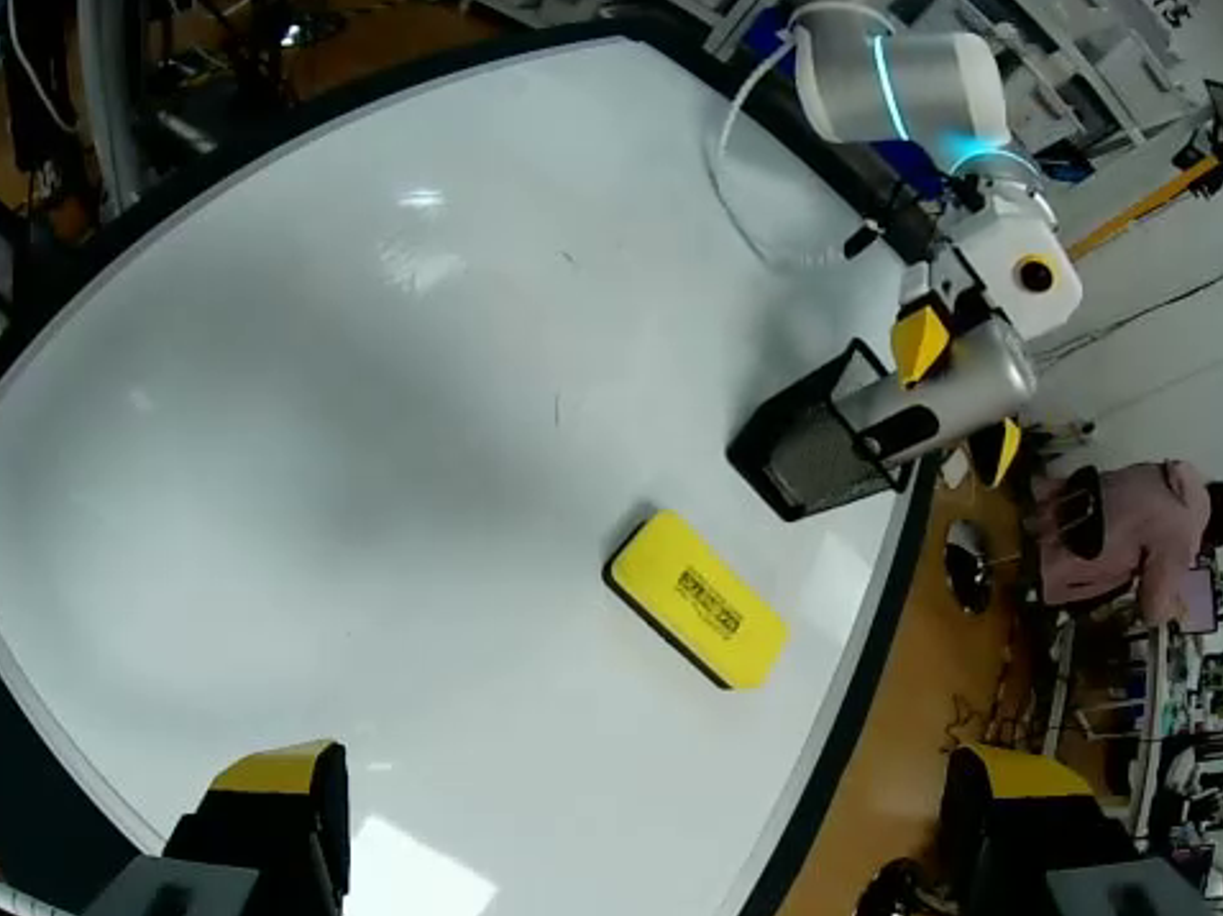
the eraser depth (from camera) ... 12 in
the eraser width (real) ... 2 in
